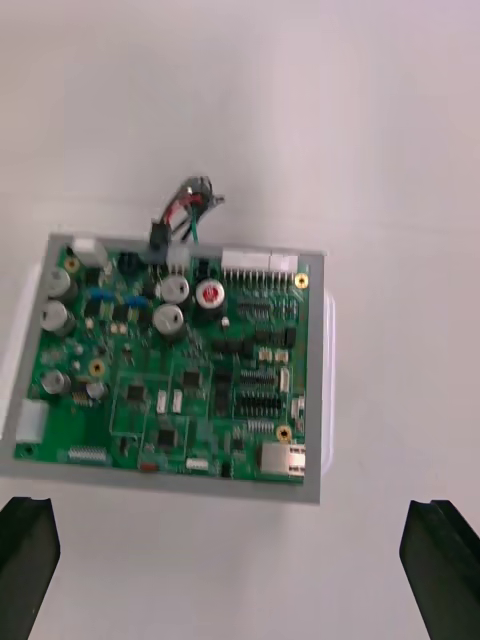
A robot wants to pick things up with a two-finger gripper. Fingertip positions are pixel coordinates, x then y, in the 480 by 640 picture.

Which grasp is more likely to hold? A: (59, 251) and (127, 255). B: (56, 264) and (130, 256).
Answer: A

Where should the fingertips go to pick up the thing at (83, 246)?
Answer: [[90, 278], [95, 231]]

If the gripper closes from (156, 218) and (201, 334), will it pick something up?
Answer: Yes

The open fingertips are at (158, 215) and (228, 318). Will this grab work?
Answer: Yes

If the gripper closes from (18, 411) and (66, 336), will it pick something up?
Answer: No

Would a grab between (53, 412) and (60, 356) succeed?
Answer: Yes

